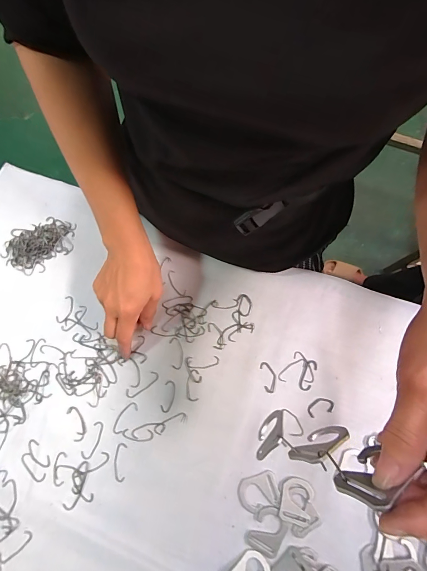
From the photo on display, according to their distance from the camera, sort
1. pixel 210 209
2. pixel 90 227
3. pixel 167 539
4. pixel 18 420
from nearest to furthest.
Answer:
1. pixel 210 209
2. pixel 167 539
3. pixel 18 420
4. pixel 90 227

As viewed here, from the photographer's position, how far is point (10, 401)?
1.302 ft

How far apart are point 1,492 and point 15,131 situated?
5.285 ft

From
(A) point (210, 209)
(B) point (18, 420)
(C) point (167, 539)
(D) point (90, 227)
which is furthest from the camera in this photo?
(D) point (90, 227)

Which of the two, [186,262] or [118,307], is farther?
[186,262]

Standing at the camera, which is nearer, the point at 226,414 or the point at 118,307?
the point at 118,307

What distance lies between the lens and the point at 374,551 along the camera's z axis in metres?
0.348

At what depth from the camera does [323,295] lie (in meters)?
0.428

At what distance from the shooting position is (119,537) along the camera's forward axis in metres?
0.355

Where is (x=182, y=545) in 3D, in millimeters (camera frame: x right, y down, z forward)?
(-33, 281, 350)

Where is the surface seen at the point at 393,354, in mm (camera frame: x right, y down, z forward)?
(228, 87, 401)

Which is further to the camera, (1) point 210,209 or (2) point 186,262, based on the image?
(2) point 186,262

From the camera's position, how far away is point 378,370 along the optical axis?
1.310ft

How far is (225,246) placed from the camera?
0.376m

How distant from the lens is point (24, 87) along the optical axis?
1499 mm

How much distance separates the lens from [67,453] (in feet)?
1.251

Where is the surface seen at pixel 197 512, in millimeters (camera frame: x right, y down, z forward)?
(-18, 253, 360)

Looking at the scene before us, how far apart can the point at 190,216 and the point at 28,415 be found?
31.4 cm

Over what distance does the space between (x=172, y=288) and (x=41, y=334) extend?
0.184 m

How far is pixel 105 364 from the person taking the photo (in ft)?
1.345

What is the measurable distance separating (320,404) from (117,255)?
0.302 m

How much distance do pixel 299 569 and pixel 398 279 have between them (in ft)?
3.128

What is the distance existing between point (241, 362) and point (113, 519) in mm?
225
